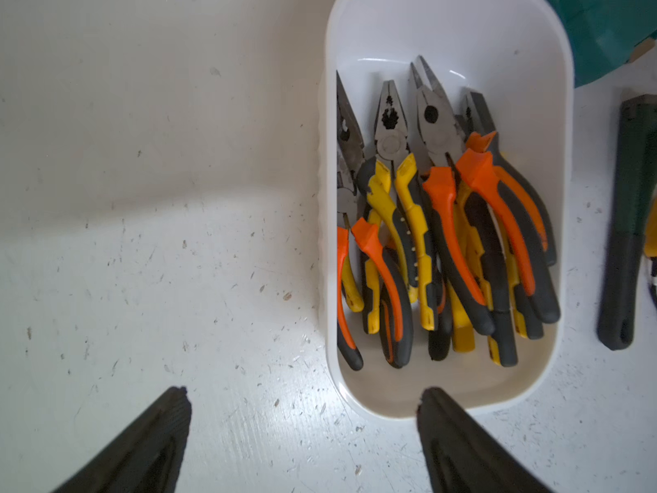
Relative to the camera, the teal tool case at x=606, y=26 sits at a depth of 0.192m.
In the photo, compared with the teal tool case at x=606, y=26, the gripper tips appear lower.
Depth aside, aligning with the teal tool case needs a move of 0.211m right and 0.129m up.
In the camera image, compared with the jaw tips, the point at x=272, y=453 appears lower.
